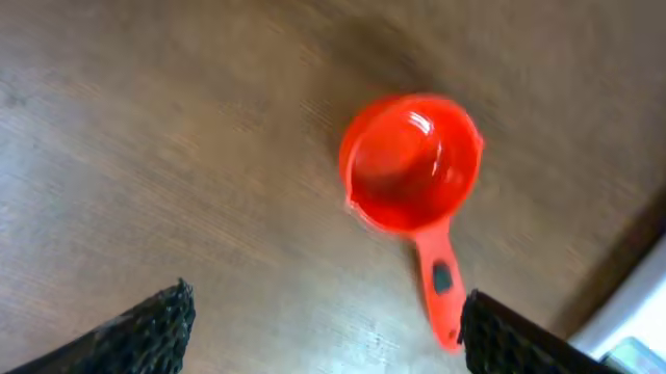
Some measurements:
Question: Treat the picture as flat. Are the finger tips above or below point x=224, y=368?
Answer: above

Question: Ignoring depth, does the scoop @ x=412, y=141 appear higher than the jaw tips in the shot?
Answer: yes

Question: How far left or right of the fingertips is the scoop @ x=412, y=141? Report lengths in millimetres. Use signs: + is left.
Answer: -38

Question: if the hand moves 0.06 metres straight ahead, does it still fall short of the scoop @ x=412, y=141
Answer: yes

